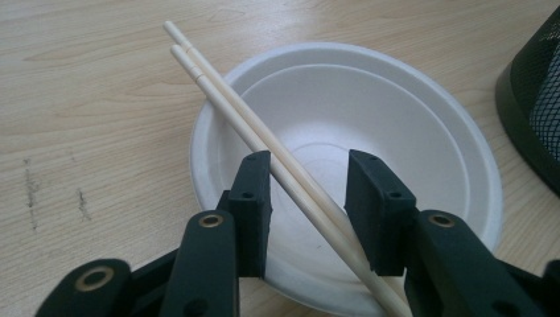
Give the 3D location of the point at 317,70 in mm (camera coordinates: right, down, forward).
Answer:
(22, -53, 173)

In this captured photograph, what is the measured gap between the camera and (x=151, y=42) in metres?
0.213

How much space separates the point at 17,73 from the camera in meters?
0.184

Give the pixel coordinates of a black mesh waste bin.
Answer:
[535, 99]

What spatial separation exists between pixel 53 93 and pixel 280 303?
0.610 feet

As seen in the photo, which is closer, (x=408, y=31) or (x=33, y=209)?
(x=33, y=209)

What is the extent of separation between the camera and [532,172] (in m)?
0.194

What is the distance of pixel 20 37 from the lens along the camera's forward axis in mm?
200

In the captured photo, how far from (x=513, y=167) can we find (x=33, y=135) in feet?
0.992

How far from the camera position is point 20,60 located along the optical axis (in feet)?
0.623

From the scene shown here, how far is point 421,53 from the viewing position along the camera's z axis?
247 mm

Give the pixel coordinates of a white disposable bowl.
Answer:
(369, 112)

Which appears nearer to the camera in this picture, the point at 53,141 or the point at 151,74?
the point at 53,141

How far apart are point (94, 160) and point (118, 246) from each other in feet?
0.175

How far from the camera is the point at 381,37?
0.823 feet

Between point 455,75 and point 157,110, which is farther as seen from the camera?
point 455,75

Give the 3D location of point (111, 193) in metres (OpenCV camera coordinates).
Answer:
(-0.089, 0.019, 0.151)

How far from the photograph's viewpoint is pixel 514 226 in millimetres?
170

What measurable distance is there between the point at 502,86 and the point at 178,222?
25.2 cm
